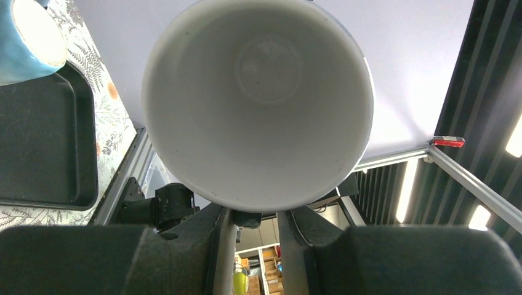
Vertical direction in the photo, the black tray at column 44, row 141 to the light blue mug at column 24, row 36: up.
The sideways direction that takes the gripper away from the light blue mug at column 24, row 36 is right.
Horizontal direction the black tray at column 44, row 141 must be moved in the image to align with the gripper: right.
